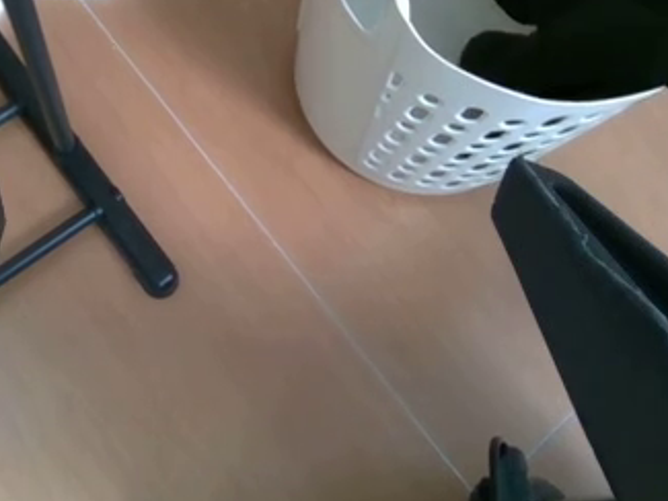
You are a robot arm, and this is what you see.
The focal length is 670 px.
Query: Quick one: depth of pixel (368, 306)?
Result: 32.0 inches
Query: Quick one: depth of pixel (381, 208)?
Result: 33.4 inches
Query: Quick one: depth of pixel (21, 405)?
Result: 27.1 inches
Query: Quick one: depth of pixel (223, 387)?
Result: 29.5 inches
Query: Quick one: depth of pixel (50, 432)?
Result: 27.2 inches
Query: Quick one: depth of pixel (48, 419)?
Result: 27.3 inches
